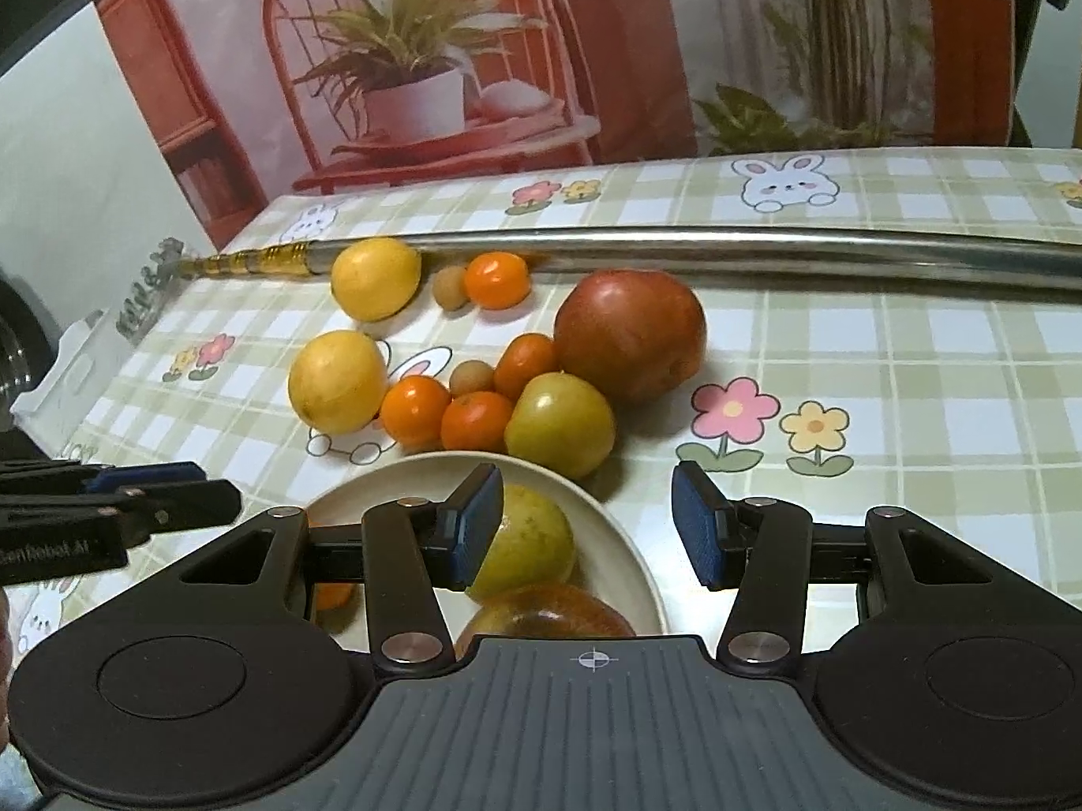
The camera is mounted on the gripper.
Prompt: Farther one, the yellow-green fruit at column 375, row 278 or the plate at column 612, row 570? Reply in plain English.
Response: The yellow-green fruit sits farther back.

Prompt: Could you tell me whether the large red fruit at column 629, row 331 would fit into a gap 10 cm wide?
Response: yep

